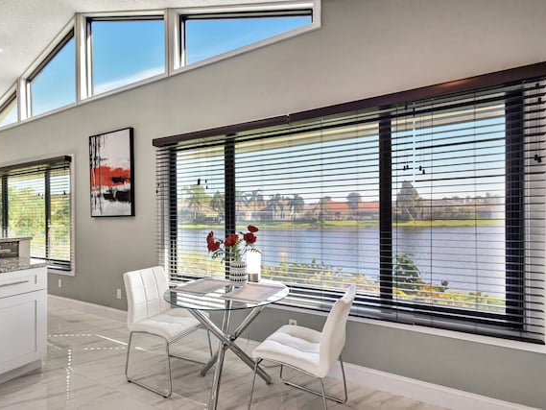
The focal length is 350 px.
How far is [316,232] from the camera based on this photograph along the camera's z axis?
9.22 feet

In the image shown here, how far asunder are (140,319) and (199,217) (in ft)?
3.86

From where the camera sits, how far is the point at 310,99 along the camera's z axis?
9.14ft

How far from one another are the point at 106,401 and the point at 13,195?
4.56 meters

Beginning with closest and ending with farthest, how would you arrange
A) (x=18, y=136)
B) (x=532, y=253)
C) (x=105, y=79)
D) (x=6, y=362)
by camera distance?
(x=532, y=253) < (x=6, y=362) < (x=105, y=79) < (x=18, y=136)

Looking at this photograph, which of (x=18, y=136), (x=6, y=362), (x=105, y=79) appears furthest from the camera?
(x=18, y=136)

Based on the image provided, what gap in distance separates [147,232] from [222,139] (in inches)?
54.6

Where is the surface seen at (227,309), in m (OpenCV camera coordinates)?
(-0.28, 0.64, 2.10)

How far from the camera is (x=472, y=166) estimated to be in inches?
87.4

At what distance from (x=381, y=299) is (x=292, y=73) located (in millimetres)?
1915

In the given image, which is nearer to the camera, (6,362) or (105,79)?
(6,362)

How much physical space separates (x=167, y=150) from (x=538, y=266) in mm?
3252

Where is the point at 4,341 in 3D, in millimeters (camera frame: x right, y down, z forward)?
(-1976, 1002, 2496)

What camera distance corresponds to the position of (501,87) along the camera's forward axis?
212 centimetres

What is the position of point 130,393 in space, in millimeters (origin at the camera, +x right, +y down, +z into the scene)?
(-993, 1315, 2392)

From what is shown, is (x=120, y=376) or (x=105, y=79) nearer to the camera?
(x=120, y=376)

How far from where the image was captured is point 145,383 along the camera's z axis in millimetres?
2518

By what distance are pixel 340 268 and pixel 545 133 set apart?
1.54m

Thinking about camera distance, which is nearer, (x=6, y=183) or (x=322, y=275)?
(x=322, y=275)

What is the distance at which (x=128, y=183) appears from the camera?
12.7 feet

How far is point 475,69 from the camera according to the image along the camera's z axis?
221cm

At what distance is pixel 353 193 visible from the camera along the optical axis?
2.64m

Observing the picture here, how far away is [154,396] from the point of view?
235cm
